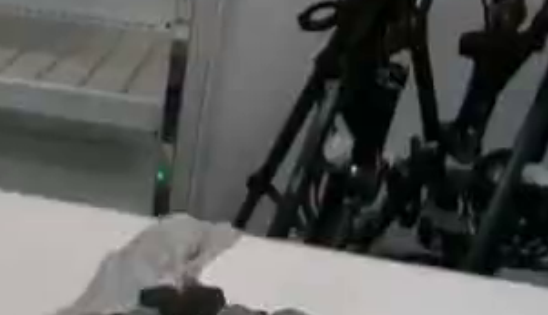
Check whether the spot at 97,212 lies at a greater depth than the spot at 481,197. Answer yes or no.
No
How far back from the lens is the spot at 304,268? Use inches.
13.6 inches
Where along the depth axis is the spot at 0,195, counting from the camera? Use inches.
13.6 inches
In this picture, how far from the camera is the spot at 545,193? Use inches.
38.5 inches
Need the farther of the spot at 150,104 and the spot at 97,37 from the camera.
The spot at 97,37
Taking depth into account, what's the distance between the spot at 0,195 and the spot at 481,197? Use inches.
29.4 inches
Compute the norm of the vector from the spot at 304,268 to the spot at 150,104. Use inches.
16.8 inches
